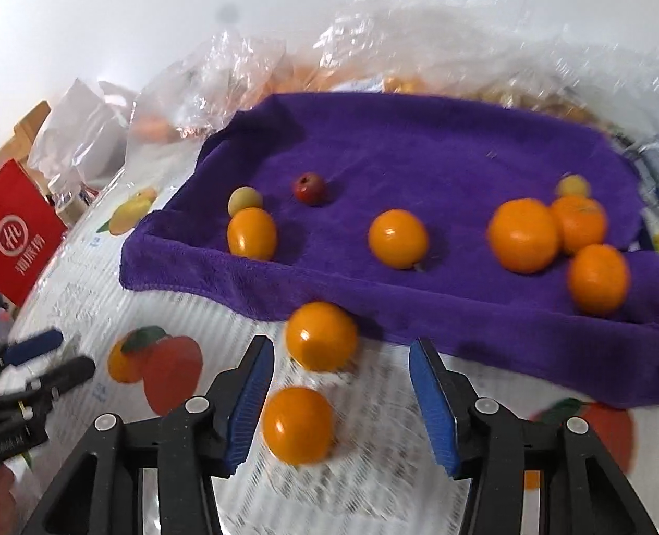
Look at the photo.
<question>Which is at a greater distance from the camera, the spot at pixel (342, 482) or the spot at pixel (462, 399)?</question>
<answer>the spot at pixel (342, 482)</answer>
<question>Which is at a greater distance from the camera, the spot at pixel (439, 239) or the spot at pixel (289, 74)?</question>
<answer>the spot at pixel (289, 74)</answer>
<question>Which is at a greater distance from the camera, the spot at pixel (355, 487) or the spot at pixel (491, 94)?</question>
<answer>the spot at pixel (491, 94)</answer>
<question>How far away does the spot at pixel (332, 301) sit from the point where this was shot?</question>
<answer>14.9 cm</answer>
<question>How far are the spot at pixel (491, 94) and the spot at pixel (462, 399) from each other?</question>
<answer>27.9 cm</answer>
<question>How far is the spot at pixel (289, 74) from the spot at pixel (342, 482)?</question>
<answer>36.1 cm</answer>
